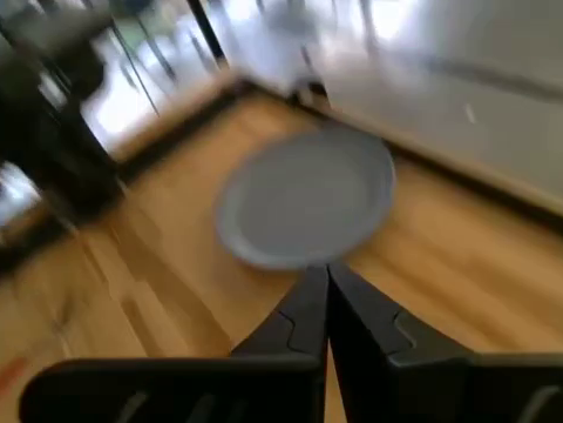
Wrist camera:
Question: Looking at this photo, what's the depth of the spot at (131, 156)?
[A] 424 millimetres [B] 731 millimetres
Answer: B

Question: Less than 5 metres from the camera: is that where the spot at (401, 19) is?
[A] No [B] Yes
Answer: B

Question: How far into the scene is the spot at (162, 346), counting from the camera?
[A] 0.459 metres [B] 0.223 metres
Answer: A

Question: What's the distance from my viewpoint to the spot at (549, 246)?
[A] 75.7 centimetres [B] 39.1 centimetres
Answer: B

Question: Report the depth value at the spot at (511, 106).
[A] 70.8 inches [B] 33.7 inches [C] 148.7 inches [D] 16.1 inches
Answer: A

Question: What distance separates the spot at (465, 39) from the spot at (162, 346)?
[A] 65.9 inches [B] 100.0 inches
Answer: B

